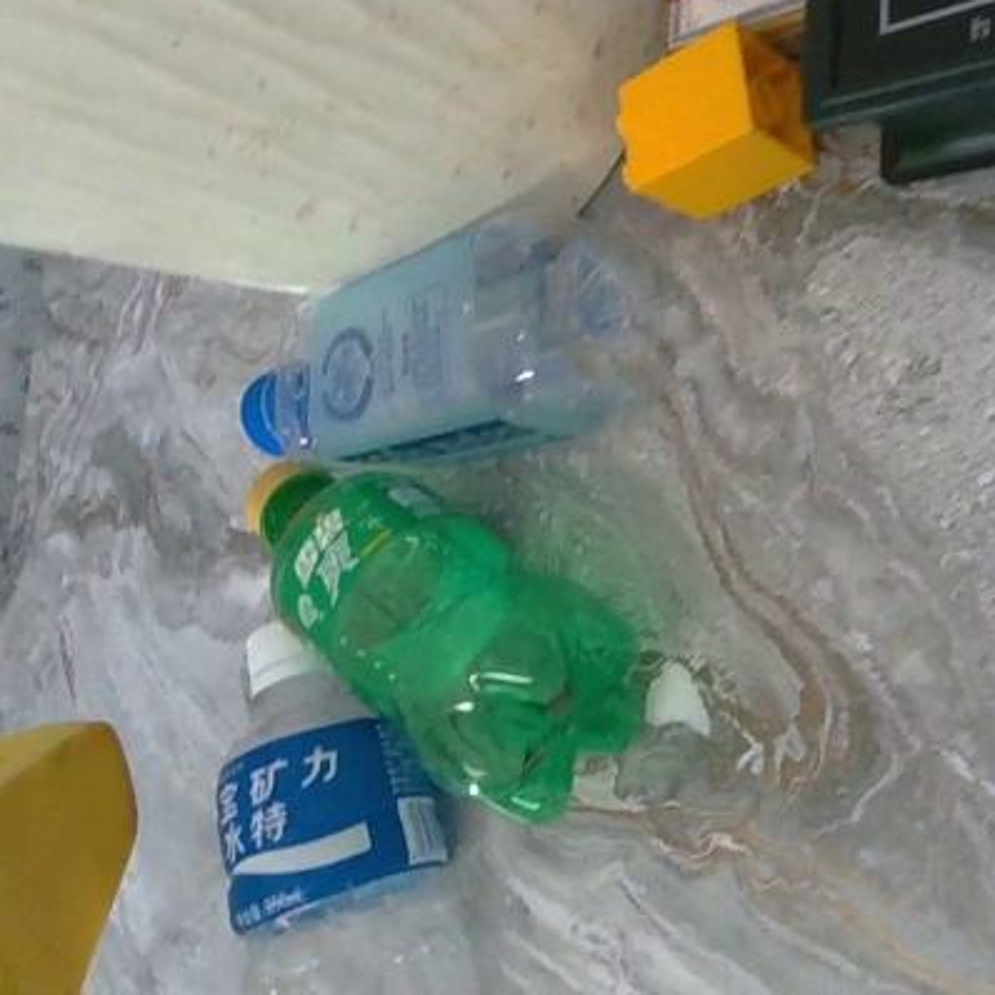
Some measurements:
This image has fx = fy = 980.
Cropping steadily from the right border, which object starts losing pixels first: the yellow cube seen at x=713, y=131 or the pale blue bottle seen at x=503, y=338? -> the yellow cube
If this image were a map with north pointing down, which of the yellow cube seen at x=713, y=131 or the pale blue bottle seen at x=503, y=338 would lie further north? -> the pale blue bottle
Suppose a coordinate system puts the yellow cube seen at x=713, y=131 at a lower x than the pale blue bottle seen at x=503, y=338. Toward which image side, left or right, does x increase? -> left
